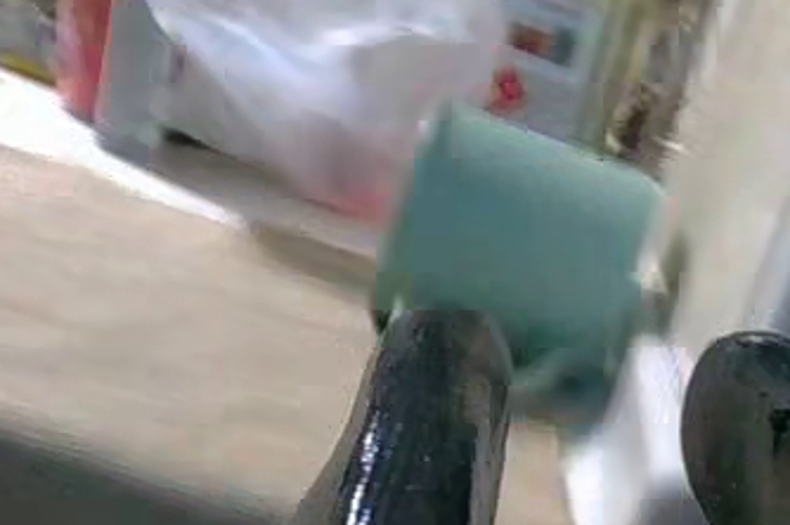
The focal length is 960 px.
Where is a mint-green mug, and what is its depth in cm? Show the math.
Pixel: (519, 228)
Edge pixels: (397, 214), (639, 303)
Span in pixels = sqrt((639 - 397)^2 + (303 - 214)^2) = 258 px
Actual span ≈ 8.4 cm
Depth = focal length * actual span / span in pixels = 960 * 8.4 / 258 = 31.3 cm
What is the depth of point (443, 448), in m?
0.068
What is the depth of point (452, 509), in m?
0.065
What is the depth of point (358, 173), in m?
0.505
